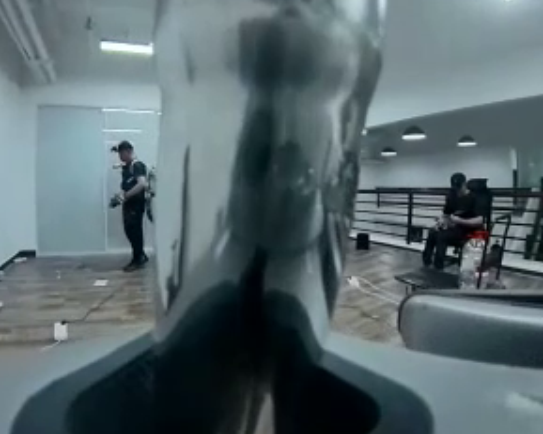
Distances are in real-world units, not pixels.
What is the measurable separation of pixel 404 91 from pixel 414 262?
9.081ft

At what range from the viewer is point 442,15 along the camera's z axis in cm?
349.1

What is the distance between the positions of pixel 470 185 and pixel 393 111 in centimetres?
197.8

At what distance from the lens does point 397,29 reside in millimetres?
4003

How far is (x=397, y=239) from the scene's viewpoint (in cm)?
523.3

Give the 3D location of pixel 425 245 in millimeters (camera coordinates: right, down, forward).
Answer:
(1970, 381, 3543)

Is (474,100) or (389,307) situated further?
(474,100)

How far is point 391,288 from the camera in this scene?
3.06m

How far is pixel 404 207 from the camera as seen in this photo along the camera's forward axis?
5147 millimetres

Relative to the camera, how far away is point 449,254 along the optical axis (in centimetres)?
363.9

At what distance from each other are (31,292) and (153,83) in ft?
11.58

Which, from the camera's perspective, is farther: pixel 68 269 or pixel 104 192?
pixel 104 192

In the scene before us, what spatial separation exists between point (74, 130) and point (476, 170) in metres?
6.86

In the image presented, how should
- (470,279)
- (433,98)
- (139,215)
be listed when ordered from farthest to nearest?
1. (433,98)
2. (139,215)
3. (470,279)

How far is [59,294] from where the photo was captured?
227.6 cm

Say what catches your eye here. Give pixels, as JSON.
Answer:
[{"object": "wand", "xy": [267, 77]}]

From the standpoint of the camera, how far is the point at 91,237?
12.300ft

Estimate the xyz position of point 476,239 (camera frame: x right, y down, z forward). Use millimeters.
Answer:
(1835, 231, 2364)
